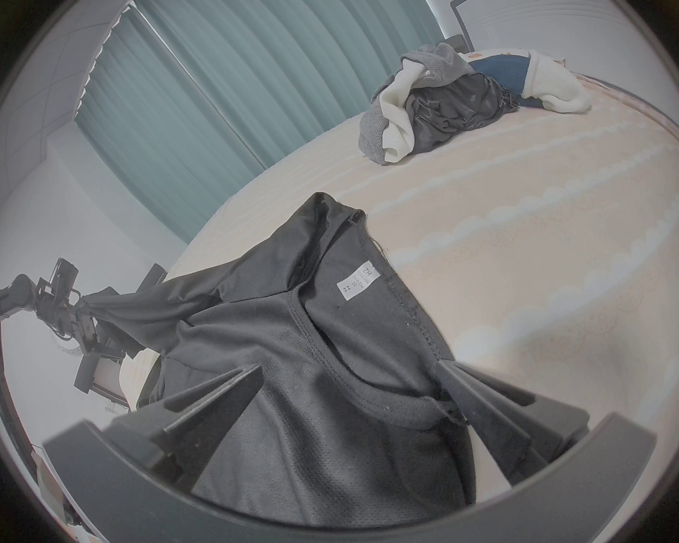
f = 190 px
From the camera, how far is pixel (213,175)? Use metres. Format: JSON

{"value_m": 1.49}

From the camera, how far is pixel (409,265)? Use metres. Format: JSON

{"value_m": 0.13}

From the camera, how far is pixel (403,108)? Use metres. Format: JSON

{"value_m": 0.20}

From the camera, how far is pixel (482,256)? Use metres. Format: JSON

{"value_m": 0.10}

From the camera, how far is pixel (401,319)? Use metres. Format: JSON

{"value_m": 0.11}

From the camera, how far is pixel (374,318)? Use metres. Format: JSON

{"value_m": 0.12}

